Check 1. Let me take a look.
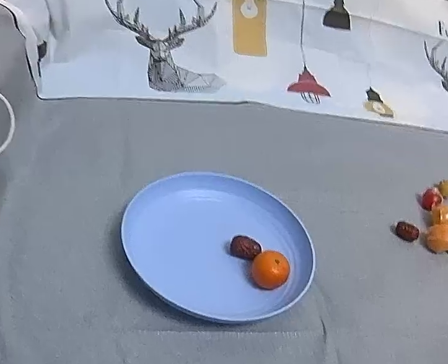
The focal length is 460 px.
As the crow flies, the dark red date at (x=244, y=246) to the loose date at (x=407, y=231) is 23.3 centimetres.
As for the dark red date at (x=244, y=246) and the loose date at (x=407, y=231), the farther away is the loose date.
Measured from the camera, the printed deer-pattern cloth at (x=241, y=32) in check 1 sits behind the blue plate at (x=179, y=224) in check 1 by 30.1 centimetres.
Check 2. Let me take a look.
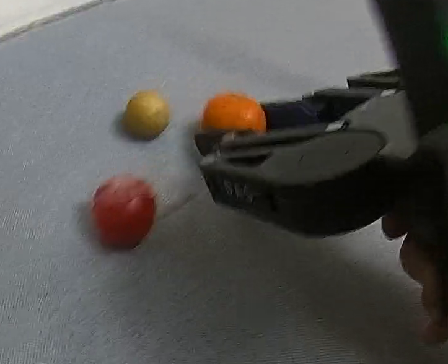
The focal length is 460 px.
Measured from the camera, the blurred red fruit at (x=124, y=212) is 19.6 centimetres away.
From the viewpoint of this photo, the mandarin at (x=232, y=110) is 24.6 centimetres away.
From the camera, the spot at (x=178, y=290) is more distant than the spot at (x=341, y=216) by 5.4 centimetres.
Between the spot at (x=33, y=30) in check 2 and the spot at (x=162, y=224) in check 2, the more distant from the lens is the spot at (x=33, y=30) in check 2.
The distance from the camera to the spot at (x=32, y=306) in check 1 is 37.8 centimetres.
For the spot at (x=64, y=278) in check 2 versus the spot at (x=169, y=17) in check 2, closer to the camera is the spot at (x=64, y=278) in check 2.
